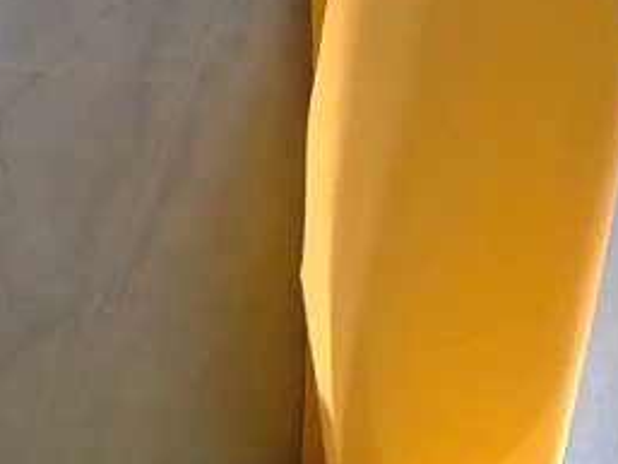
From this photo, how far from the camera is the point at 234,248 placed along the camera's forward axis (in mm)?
80

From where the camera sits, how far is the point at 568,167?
102 millimetres

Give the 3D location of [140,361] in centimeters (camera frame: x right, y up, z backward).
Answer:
(-1.3, -1.0, -7.5)

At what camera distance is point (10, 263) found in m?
0.064

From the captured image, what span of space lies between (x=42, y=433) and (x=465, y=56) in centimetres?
5.1

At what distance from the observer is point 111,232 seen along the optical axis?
0.229ft

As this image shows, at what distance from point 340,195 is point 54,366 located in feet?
0.099

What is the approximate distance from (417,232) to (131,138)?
34 mm

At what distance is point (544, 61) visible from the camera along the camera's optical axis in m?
0.097

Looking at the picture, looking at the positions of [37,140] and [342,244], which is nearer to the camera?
[37,140]

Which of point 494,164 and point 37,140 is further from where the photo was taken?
point 494,164

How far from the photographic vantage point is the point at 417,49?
8.7 cm

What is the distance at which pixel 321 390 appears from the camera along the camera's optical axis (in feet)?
0.297

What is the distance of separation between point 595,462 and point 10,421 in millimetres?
111

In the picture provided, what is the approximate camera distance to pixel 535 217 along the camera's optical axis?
10.1cm

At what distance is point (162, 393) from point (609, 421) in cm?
9.9

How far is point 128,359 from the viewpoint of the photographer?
0.243 ft

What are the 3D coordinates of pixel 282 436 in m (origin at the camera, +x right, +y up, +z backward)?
(-0.002, -0.019, -0.091)

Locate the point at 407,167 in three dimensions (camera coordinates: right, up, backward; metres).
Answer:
(0.009, 0.006, -0.090)
